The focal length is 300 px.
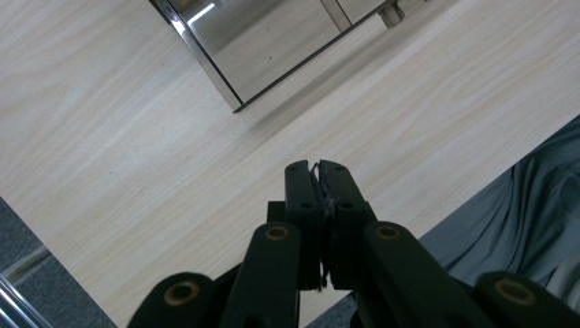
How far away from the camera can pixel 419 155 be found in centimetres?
21.6

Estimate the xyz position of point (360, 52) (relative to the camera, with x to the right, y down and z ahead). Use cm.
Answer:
(4.9, -7.9, 20.8)

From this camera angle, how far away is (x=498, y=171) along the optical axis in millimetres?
220

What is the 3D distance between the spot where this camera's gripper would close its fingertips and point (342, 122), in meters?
0.108

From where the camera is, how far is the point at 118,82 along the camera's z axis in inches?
7.87

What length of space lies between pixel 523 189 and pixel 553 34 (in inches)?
5.52

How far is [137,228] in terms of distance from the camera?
20.6cm

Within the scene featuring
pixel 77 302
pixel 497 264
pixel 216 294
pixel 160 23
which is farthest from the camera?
pixel 77 302

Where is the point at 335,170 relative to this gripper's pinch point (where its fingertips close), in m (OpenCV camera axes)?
(0.007, -0.005, -0.004)

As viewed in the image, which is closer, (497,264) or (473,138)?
(473,138)

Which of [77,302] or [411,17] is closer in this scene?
[411,17]

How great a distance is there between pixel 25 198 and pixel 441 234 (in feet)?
1.100

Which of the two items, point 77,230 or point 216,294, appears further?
point 77,230

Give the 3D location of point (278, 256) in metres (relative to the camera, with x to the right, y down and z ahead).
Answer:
(-0.003, 0.020, 0.064)

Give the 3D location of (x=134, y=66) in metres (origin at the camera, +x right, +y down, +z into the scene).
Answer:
(-0.105, -0.067, 0.200)

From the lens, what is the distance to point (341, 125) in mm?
211

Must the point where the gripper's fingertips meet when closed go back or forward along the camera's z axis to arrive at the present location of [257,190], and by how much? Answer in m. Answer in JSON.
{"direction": "forward", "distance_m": 0.096}

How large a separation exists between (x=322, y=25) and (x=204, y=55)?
0.274 feet

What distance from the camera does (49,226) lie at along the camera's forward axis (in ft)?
0.666

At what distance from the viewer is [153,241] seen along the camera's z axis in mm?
208

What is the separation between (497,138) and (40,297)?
3.568 ft

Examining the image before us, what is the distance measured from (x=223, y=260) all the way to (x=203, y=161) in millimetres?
72

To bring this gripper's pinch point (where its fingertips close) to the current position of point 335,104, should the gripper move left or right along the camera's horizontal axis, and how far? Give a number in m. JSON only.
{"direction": "right", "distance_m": 0.023}

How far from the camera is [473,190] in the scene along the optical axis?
0.721ft

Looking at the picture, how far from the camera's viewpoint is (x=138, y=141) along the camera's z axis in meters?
0.203

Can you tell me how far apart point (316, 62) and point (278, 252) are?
169 mm

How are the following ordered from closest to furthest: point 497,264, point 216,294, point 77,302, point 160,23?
1. point 216,294
2. point 160,23
3. point 497,264
4. point 77,302
